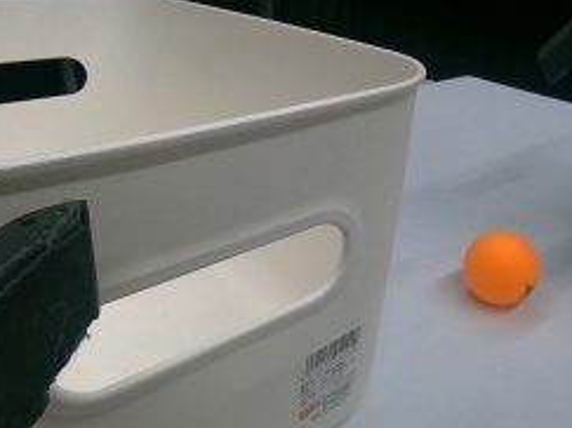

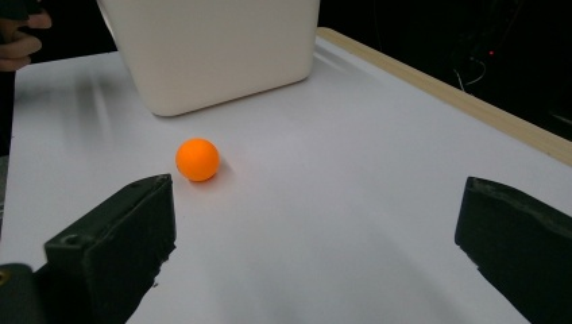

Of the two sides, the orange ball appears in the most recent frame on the left.
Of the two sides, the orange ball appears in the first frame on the right.
